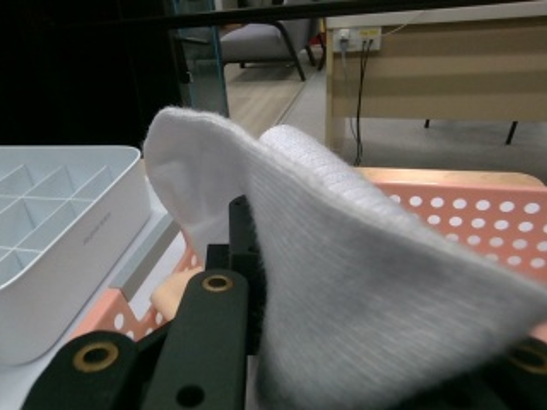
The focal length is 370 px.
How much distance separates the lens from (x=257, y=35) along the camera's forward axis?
3184 millimetres

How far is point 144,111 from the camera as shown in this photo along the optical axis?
1.429m

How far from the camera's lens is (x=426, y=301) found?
0.197 feet

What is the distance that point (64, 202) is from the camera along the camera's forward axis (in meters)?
0.357

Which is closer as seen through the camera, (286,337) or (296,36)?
(286,337)

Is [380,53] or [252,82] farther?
[252,82]

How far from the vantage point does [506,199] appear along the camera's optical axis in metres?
0.277

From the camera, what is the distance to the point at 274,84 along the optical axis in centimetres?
319.8

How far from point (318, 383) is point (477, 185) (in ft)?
0.848

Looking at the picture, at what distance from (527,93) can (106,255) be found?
58.54 inches

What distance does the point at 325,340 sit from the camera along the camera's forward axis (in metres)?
0.068

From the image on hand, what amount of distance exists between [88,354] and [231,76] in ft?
12.181

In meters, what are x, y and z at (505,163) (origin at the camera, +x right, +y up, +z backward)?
(1.065, 0.194, -1.816)

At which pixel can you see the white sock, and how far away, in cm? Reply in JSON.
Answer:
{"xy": [356, 257], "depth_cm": 6.5}

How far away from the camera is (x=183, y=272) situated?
0.887 ft

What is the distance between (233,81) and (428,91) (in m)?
2.279

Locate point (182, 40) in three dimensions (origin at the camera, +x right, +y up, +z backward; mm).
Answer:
(-373, 668, -1471)

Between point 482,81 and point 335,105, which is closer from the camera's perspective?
point 482,81
